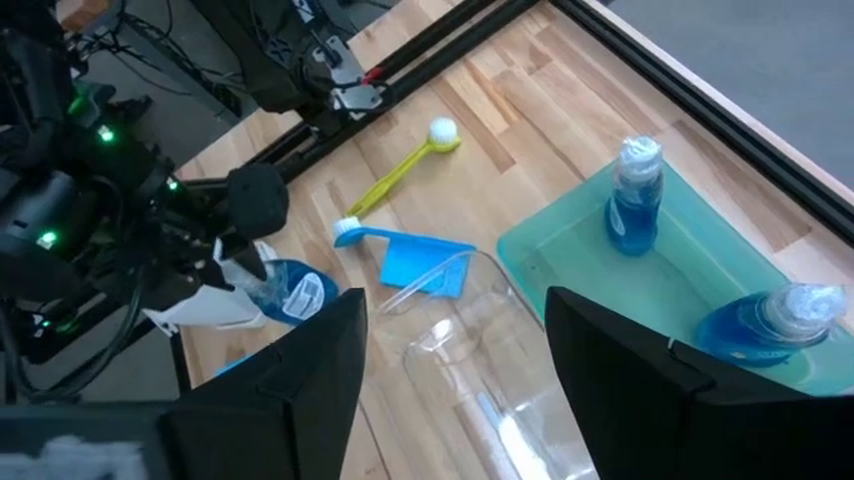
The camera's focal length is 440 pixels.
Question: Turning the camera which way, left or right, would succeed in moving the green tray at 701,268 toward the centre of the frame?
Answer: right

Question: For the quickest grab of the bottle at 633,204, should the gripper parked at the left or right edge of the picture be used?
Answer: right

